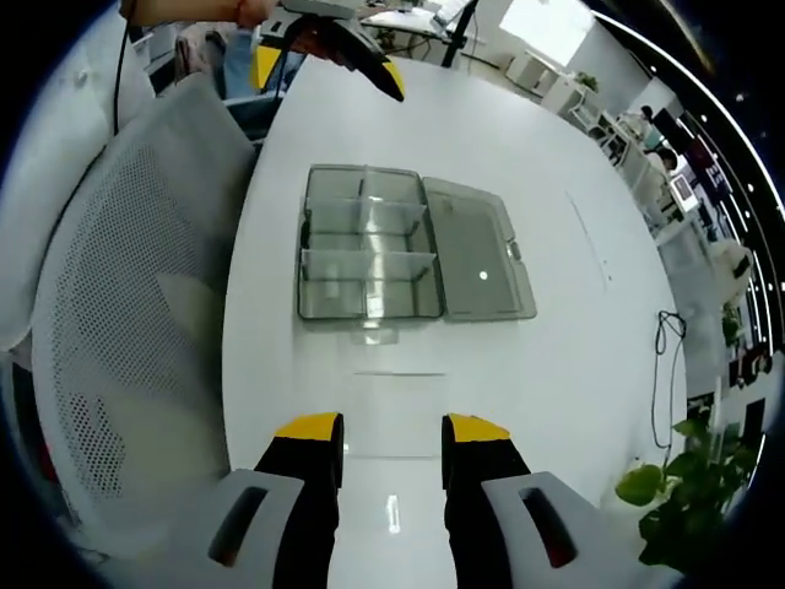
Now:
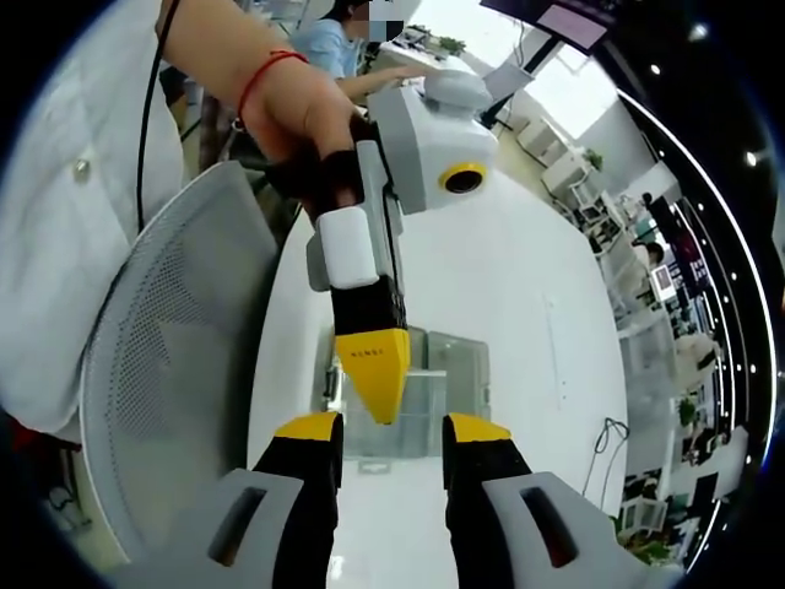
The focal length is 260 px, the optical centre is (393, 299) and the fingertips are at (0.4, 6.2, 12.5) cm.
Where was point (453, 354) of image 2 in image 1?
[462, 209]
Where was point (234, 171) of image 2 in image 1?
[205, 80]
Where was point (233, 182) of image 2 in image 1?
[203, 87]
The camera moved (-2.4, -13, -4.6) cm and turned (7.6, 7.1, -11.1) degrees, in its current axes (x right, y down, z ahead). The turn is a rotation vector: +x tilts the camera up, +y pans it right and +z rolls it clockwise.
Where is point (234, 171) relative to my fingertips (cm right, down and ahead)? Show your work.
Match in image 1: (205, 80)
Lens distortion: too large to triangulate
Depth ~ 19.5 cm
Right of the camera ~ -15.4 cm
Down from the camera ~ -12.5 cm
Offset = (right, down, depth) - fingertips = (-15.4, -12.5, 19.5) - (0.4, 6.2, 12.5) = (-15.8, -18.7, 7.0) cm
Is that point where the fingertips would close? no
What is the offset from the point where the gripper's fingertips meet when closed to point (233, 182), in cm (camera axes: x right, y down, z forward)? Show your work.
Match in image 1: (203, 87)
Lens distortion: too large to triangulate
Depth ~ 19.9 cm
Right of the camera ~ -15.6 cm
Down from the camera ~ -11.5 cm
Offset = (right, down, depth) - fingertips = (-15.6, -11.5, 19.9) - (0.4, 6.2, 12.5) = (-16.0, -17.7, 7.4) cm
Is that point where the fingertips would close? no
